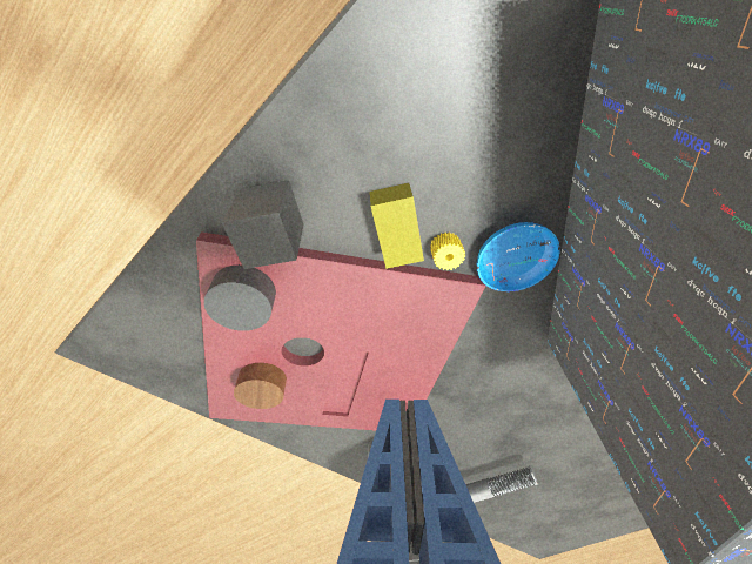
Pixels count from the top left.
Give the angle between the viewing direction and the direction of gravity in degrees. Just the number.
39

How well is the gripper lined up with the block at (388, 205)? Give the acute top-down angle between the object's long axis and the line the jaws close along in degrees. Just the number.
77

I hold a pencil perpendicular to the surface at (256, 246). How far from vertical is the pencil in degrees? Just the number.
0

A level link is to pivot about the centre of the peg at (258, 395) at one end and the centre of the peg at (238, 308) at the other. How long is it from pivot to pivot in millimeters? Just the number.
93

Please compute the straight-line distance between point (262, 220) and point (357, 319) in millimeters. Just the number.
111

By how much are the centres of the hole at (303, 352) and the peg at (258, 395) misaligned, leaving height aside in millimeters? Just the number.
46

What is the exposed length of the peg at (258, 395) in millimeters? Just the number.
17

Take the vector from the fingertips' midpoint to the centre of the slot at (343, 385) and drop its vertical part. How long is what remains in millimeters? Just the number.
167

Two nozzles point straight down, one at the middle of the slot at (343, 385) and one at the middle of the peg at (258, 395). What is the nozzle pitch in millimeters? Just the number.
67

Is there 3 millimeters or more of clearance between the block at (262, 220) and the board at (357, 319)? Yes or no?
yes

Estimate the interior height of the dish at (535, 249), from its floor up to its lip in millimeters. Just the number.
8

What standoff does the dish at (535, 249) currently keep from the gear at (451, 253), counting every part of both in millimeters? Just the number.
10

